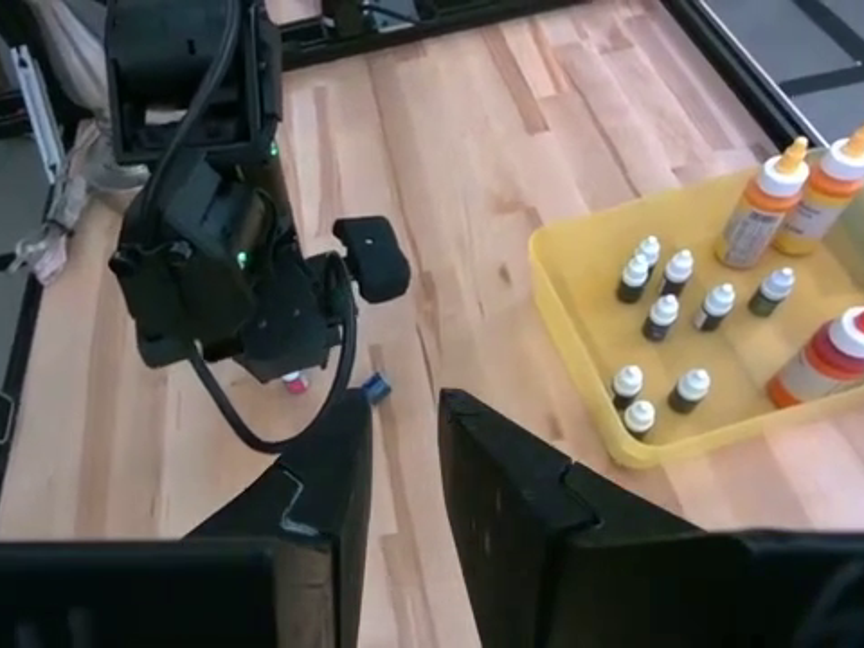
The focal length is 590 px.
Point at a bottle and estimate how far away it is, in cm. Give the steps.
Pixel: (771, 195)
Edge pixels: (725, 265), (806, 141)
Size in the image = √((806 − 725)² + (265 − 141)²) = 148 px
True size ≈ 10.8 cm
Distance = focal length × true size ÷ size in the image = 590 × 10.8 ÷ 148 = 43.1 cm
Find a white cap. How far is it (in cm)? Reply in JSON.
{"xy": [627, 378], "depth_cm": 40.2}
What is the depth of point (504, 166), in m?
0.581
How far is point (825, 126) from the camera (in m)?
1.641
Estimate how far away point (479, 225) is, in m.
0.546
